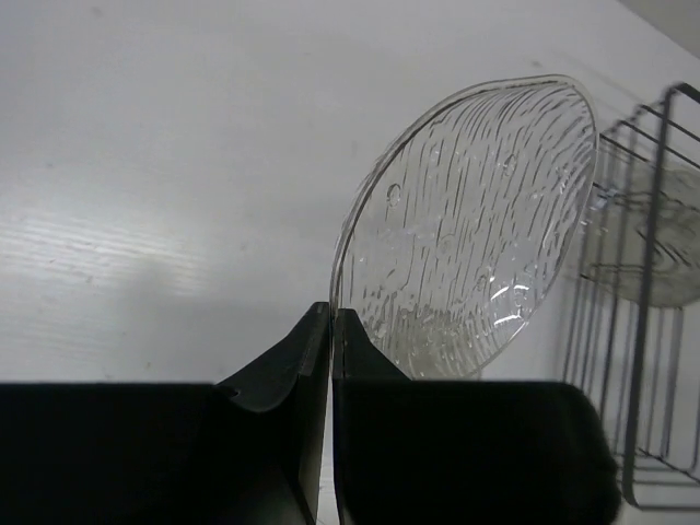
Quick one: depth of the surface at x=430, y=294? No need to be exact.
The surface at x=430, y=294 is at a depth of 192 mm.
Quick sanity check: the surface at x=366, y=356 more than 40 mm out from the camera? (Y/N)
Y
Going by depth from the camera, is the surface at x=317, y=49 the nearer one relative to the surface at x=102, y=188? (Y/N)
N
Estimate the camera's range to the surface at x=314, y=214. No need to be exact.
The distance between the camera and the surface at x=314, y=214 comes out to 366 mm.
